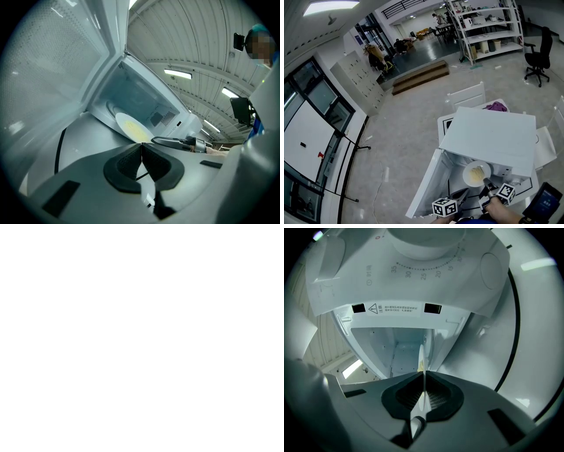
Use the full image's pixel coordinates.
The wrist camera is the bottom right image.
[INFO] viewer distance to pixel 433,319: 0.095 metres
[INFO] pixel 482,362 camera distance: 0.082 metres
[INFO] pixel 404,377 depth from viewpoint: 0.079 metres
